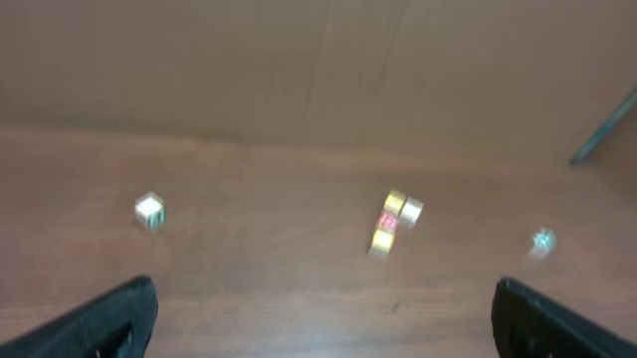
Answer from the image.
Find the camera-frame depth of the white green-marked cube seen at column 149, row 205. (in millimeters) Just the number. 488
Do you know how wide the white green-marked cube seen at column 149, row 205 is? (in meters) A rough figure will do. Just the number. 0.05
